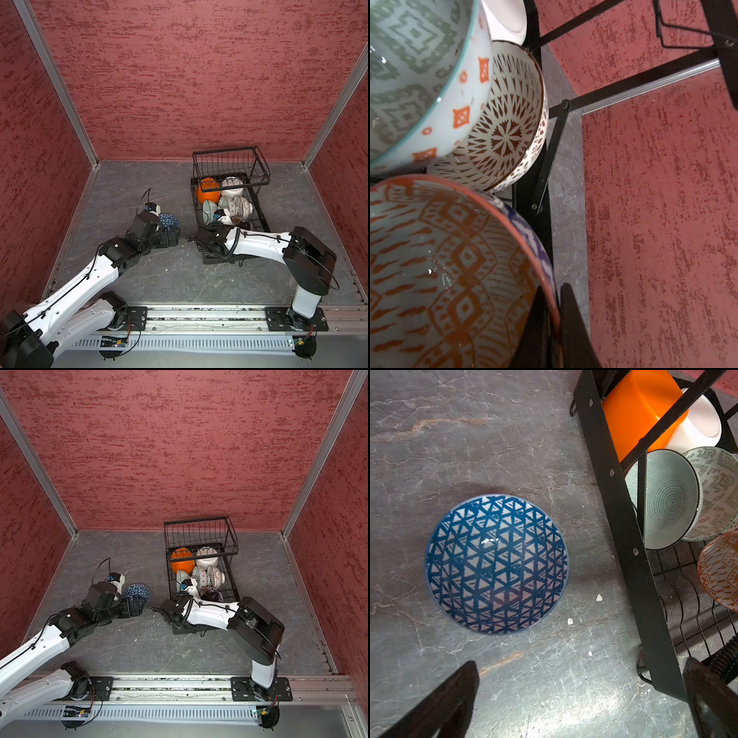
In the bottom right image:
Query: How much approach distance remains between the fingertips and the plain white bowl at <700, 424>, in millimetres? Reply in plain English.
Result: To be level with the plain white bowl at <700, 424>, the gripper must still advance 308 mm.
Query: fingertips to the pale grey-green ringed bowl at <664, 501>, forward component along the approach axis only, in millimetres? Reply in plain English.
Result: For the fingertips to be even with the pale grey-green ringed bowl at <664, 501>, the arm must advance 200 mm.
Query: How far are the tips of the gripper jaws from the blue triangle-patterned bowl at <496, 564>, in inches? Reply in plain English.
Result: From the fingertips, the distance to the blue triangle-patterned bowl at <496, 564> comes to 6.4 in.
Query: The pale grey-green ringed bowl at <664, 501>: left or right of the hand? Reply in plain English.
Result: The side of the gripper that the pale grey-green ringed bowl at <664, 501> is on is the right.
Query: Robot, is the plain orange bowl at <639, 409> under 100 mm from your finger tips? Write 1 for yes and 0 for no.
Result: 0
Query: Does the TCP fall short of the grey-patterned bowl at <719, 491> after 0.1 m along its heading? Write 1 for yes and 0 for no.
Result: 1
